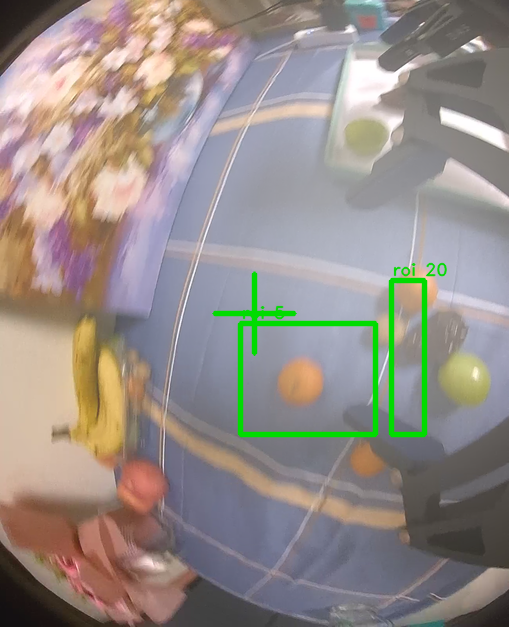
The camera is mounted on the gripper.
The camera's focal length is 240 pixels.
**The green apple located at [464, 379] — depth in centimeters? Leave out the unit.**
13.1

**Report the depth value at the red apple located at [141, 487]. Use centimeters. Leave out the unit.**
24.0

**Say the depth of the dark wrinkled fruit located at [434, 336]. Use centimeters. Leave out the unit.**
15.1

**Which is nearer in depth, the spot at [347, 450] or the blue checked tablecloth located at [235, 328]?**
spot at [347, 450]

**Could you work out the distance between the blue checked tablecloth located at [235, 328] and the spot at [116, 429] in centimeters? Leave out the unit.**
22.5

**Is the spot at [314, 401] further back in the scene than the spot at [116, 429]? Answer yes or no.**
No

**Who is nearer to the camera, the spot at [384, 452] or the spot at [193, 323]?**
spot at [384, 452]

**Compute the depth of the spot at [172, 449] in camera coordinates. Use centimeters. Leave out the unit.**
27.4

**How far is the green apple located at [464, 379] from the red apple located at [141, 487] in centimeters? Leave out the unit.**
40.8

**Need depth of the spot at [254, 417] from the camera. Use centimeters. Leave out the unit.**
22.8

